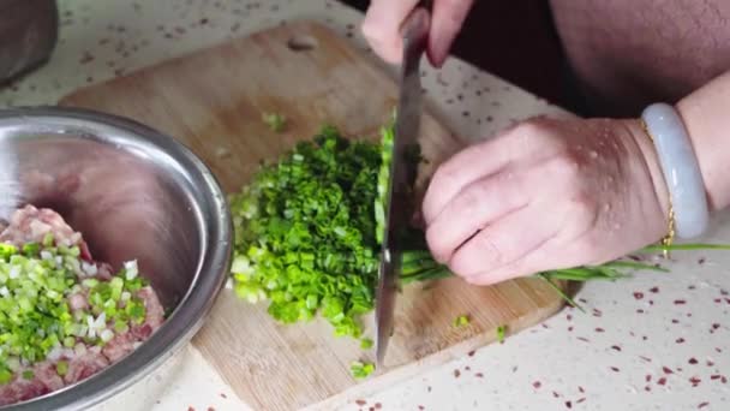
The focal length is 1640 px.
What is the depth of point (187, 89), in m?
1.034
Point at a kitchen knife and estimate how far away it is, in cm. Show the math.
Position in the image: (400, 176)
Endpoints: (378, 365), (419, 7)
Size in pixels = sqrt((419 - 378)^2 + (365 - 7)^2) = 360 px
Actual size: about 19.0 cm
Depth = focal length * actual size / size in pixels = 1640 * 19.0 / 360 = 86.6 cm
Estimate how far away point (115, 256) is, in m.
0.923
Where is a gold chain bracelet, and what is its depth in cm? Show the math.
Position in the image: (671, 210)
Endpoints: (642, 119), (668, 257)
Size in pixels = sqrt((668 - 642)^2 + (257 - 119)^2) = 140 px
Actual size: about 7.5 cm
Depth = focal length * actual size / size in pixels = 1640 * 7.5 / 140 = 87.9 cm
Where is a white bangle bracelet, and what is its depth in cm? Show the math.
Position in the image: (678, 170)
Endpoints: (658, 103), (698, 234)
Size in pixels = sqrt((698 - 658)^2 + (234 - 103)^2) = 137 px
Actual size: about 7.0 cm
Depth = focal length * actual size / size in pixels = 1640 * 7.0 / 137 = 83.8 cm
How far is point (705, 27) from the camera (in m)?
0.960
